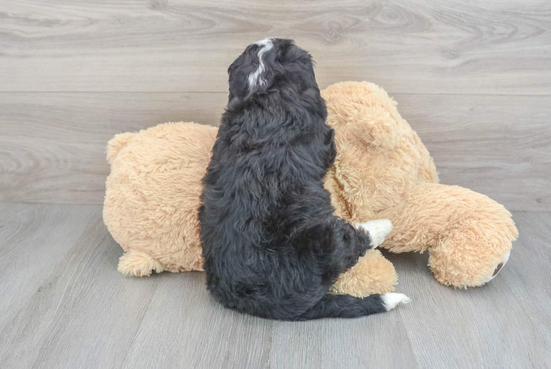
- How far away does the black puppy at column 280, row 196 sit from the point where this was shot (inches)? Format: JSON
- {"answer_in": 26.2}
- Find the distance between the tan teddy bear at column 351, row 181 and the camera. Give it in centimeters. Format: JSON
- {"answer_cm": 74.1}
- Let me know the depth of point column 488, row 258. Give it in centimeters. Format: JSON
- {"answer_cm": 71.5}
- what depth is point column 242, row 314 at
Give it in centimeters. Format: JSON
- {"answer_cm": 70.9}
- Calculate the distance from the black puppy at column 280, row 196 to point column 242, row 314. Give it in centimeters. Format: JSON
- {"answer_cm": 17.1}
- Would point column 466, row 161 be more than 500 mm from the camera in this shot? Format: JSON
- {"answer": true}
